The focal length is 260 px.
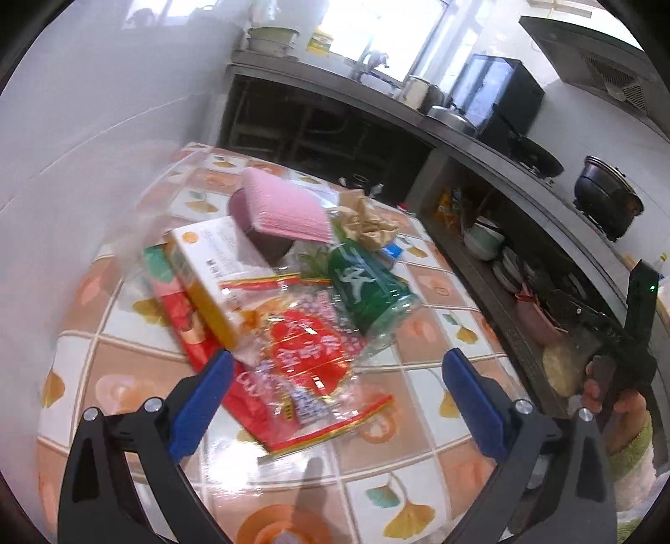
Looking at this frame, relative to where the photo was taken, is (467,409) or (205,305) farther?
(205,305)

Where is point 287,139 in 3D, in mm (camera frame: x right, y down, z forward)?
(-266, -814, 1283)

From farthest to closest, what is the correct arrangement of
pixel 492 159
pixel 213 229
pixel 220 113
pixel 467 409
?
pixel 220 113 → pixel 492 159 → pixel 213 229 → pixel 467 409

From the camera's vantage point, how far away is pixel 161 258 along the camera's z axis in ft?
0.65

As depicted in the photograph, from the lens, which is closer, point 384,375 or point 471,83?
point 384,375

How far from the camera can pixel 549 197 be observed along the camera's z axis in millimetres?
526

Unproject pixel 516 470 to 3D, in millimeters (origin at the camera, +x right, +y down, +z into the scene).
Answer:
(44, 45, 39)

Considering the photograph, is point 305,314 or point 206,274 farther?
point 305,314

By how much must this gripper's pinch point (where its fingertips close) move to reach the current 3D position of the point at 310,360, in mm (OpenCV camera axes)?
(-19, 25, 66)

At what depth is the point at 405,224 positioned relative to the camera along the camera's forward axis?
1.866 feet

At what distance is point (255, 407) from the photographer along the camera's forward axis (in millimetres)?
170

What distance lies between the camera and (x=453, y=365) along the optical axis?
0.10 meters

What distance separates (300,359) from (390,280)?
0.12 m

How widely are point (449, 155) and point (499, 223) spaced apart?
21.53 inches

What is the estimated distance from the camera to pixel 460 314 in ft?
1.27

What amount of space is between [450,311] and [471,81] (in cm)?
177.3

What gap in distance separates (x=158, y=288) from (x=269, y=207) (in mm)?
121

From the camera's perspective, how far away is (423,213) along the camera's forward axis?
3.784ft

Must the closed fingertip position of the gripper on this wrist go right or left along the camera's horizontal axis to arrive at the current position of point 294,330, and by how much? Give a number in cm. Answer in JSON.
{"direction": "left", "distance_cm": 3.3}

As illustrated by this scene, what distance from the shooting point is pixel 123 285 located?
7.26 inches

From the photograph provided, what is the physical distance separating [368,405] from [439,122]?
1190 mm

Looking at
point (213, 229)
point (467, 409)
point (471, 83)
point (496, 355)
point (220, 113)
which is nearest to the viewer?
point (467, 409)

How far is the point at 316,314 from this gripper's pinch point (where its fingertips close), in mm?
102

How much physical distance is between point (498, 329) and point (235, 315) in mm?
901

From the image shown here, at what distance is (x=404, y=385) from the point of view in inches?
9.70

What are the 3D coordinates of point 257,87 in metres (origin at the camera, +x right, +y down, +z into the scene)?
(-0.423, -1.067, 1.067)

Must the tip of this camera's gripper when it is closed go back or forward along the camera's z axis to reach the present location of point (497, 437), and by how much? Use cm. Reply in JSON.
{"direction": "back", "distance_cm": 7.3}
